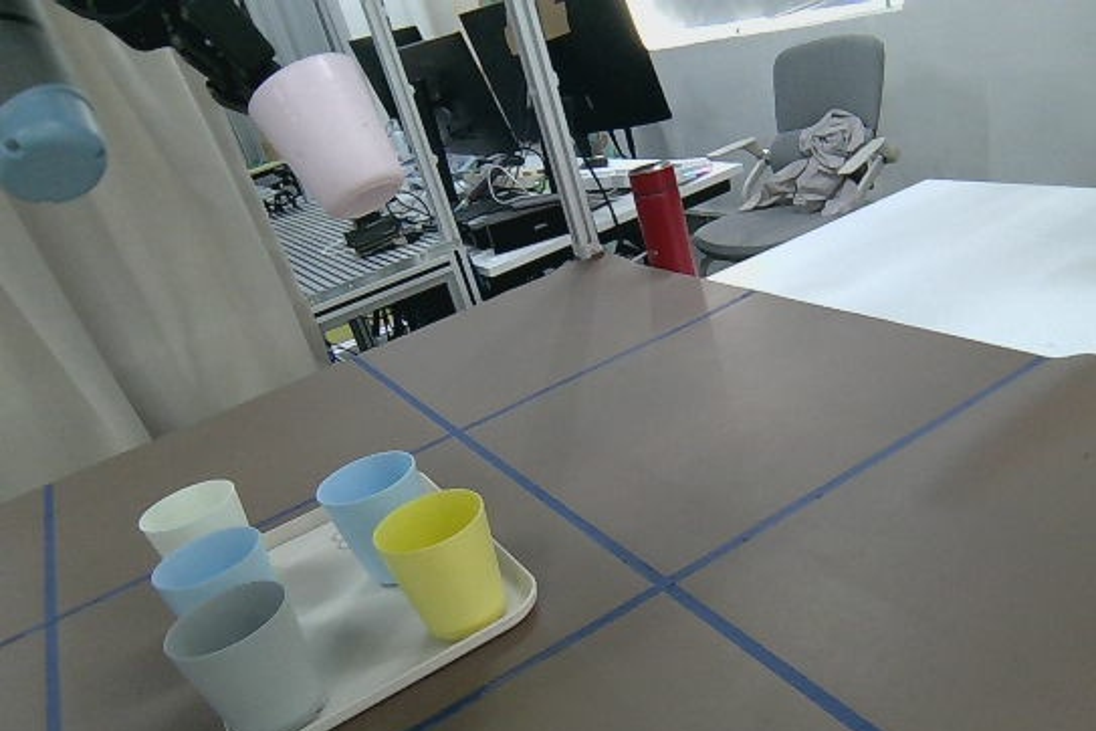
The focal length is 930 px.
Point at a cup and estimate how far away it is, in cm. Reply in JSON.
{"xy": [436, 544], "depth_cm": 59.3}
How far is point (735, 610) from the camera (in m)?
0.600
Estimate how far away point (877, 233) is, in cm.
152.3
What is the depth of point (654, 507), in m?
0.737
